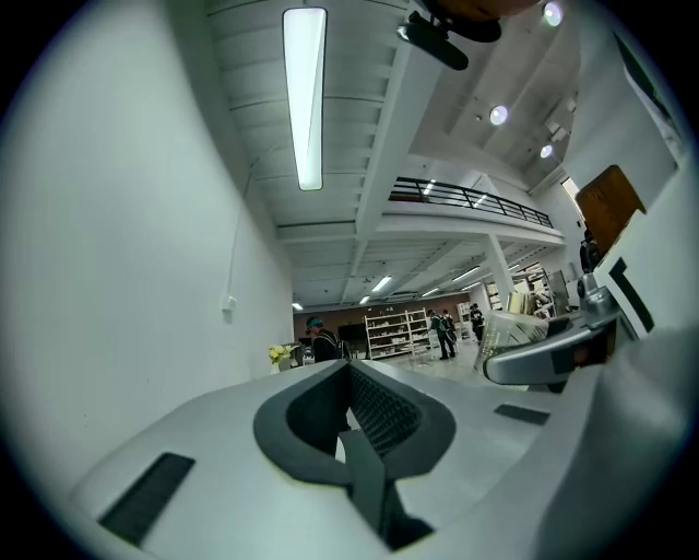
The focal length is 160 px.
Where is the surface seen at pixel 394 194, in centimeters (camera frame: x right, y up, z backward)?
(80.2, 149.3, -260.3)

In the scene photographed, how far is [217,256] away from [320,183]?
0.912 m

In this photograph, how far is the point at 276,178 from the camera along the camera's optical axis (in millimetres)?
1418

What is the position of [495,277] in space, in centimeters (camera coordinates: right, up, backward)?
(273.3, 5.9, -247.2)

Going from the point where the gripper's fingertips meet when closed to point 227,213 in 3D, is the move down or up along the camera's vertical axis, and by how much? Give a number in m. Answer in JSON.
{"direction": "up", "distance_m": 0.496}

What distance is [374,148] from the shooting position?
1219mm

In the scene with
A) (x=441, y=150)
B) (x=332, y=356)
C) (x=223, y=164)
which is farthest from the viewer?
(x=441, y=150)

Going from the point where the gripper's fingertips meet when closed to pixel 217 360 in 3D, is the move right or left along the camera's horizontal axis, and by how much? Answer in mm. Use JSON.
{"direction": "left", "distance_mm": 714}

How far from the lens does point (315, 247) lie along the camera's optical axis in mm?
2873

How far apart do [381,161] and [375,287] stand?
139.25 inches

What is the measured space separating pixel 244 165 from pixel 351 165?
976 millimetres

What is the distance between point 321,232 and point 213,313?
1.745 meters

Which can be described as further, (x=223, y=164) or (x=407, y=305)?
(x=407, y=305)

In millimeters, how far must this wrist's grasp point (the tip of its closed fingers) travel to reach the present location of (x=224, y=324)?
1056

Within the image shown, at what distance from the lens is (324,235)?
2.217 metres

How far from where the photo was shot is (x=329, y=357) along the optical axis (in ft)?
6.967

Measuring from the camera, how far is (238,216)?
3.496ft

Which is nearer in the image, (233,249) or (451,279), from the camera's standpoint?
(233,249)

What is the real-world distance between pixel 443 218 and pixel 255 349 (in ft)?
10.133

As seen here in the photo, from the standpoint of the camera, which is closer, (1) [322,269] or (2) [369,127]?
(2) [369,127]

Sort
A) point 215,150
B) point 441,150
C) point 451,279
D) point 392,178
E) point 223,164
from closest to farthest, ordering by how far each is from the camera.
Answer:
1. point 215,150
2. point 223,164
3. point 392,178
4. point 441,150
5. point 451,279

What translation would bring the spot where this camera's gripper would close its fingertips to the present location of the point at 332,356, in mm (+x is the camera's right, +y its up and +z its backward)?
(-224, -978, -2016)

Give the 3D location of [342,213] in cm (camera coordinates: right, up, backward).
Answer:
(-8.0, 88.8, -210.4)

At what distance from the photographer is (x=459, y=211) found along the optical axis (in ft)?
7.874

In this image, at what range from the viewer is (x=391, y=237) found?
2.420 meters

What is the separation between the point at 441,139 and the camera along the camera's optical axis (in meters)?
2.898

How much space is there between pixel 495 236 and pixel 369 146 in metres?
2.949
